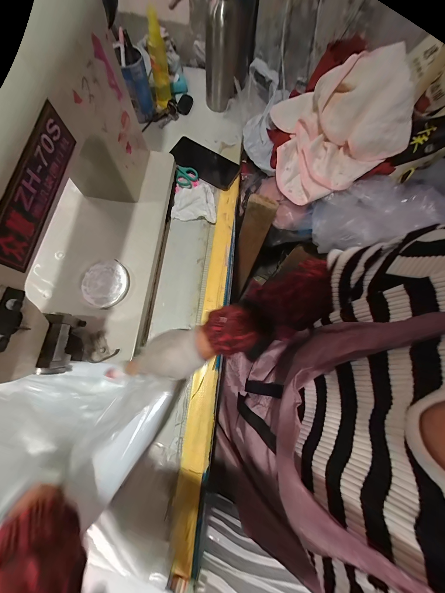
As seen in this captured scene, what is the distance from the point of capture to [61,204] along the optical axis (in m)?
0.399

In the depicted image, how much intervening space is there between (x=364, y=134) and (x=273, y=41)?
334 mm

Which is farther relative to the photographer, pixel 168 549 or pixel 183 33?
pixel 183 33

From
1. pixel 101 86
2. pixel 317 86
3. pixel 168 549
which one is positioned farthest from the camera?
pixel 317 86

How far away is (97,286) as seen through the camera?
1.234 feet

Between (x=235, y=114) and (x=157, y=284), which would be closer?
(x=157, y=284)

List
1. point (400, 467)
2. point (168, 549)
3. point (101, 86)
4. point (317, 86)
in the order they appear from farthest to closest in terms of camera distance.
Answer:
1. point (317, 86)
2. point (168, 549)
3. point (101, 86)
4. point (400, 467)

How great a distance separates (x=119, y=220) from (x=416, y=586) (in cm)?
52.4

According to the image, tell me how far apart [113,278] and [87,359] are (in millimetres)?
142

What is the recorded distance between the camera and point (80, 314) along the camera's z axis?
362 mm

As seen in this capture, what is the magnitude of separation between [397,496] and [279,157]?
645 mm

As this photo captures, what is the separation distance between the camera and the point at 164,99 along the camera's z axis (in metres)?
0.532

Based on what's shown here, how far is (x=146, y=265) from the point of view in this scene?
0.399 m

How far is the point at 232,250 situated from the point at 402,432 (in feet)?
1.287

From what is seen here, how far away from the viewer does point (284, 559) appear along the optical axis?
0.326m

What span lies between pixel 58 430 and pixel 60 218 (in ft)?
1.225

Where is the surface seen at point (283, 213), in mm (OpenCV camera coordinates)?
(168, -228, 570)

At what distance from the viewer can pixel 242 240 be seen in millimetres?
634

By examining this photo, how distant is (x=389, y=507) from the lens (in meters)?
0.145

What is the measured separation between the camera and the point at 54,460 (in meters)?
0.273

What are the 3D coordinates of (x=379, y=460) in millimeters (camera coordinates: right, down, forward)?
(126, 132, 168)

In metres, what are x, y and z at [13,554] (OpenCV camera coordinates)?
(-0.168, 0.208, 0.168)
